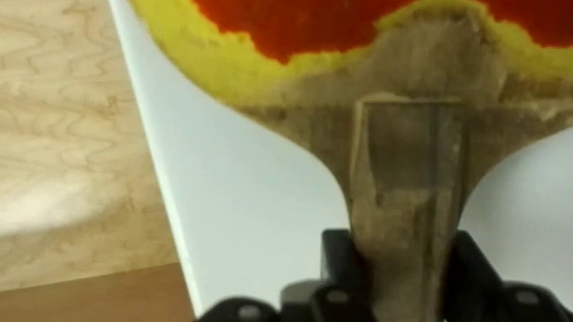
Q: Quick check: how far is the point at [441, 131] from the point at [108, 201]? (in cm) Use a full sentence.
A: The estimated distance from the point at [108, 201] to the point at [441, 131] is 27.3 cm.
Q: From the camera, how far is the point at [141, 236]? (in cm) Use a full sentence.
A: The point at [141, 236] is at a depth of 37.9 cm.
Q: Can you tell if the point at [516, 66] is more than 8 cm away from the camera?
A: Yes
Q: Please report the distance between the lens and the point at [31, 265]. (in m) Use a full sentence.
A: The camera sees the point at [31, 265] at a depth of 0.384 m.
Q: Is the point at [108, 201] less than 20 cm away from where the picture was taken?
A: No
